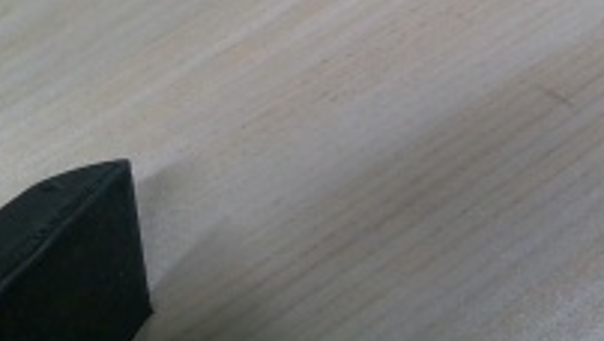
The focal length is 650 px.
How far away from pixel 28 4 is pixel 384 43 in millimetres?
64

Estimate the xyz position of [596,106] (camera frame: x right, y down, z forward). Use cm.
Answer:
(5.0, -1.1, 10.4)

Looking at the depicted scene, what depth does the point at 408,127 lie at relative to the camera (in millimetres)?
106

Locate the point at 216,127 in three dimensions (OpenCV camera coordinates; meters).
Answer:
(-0.014, -0.007, 0.110)

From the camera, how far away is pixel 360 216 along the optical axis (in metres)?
0.101

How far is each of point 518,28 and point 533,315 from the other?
1.98 inches

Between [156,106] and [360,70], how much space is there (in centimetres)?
3.4

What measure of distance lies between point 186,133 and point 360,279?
0.037m

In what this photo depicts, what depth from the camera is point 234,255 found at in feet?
0.333

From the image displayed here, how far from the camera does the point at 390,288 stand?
9.7cm

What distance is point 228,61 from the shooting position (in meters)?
0.114

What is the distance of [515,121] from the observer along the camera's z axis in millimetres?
104

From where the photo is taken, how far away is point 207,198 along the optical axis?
105mm

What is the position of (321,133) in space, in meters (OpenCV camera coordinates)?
(0.003, -0.006, 0.107)

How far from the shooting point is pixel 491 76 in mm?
108

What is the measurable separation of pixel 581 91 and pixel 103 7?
3.37 inches

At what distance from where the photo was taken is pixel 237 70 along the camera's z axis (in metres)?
0.114
